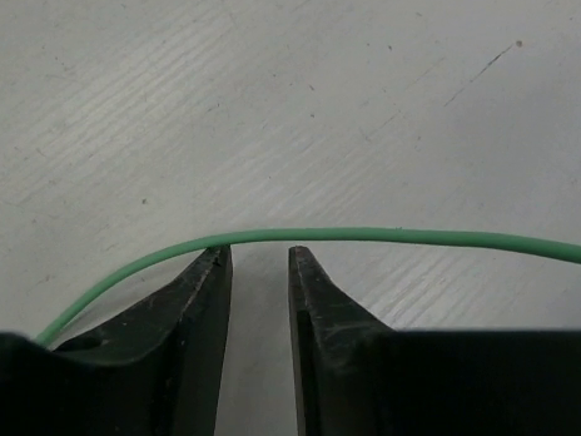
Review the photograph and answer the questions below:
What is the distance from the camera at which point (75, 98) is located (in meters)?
0.163

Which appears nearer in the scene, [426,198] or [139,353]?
[139,353]

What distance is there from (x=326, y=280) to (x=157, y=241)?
0.069 meters

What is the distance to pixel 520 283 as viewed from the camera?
0.571ft

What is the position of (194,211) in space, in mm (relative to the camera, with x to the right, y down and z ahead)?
(-32, -2, 163)

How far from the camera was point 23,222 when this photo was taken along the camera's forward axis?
15.4cm

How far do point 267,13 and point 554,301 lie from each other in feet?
0.477

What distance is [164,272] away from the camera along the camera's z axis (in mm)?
158

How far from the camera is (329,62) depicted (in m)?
0.178

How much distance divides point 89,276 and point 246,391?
0.202 ft

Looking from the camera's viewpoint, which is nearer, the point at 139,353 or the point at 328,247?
the point at 139,353

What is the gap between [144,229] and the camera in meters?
0.159

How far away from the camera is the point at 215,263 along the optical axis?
130 millimetres

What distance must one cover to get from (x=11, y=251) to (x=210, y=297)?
0.078 metres

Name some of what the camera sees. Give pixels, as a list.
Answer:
- thin green cable (410, 233)

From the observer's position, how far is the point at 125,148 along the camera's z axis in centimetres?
16.3

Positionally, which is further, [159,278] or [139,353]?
[159,278]

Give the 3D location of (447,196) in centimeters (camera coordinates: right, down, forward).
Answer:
(5.6, -0.8, 17.6)
